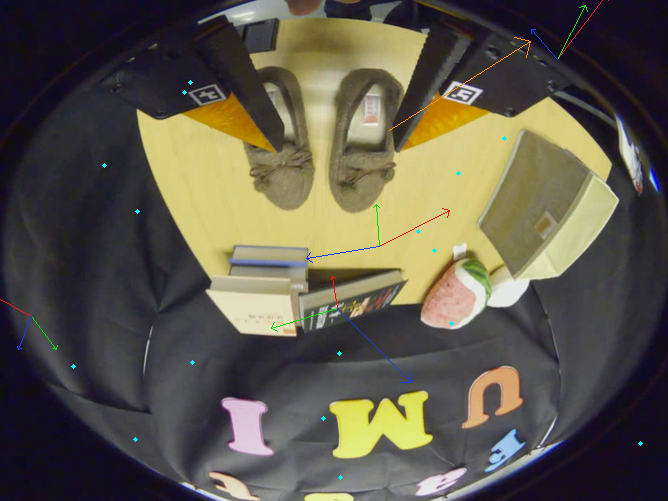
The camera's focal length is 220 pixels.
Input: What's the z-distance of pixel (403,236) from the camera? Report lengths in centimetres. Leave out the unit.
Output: 45.0
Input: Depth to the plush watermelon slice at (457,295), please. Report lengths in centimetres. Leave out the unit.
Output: 49.1
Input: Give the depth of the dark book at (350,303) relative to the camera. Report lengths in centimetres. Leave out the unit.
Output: 50.6
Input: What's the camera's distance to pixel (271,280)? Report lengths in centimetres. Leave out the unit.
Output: 42.1
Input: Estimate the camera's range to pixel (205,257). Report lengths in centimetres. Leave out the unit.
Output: 47.4
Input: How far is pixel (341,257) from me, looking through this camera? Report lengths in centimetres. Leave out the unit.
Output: 50.2
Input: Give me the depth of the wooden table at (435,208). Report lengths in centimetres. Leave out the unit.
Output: 38.7
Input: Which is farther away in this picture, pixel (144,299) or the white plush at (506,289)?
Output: pixel (144,299)
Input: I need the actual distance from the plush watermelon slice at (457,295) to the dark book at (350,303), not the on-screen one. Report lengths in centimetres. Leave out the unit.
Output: 27.2
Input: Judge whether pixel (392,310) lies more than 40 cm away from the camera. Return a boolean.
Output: true
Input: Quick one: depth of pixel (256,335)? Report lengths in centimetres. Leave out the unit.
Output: 73.9
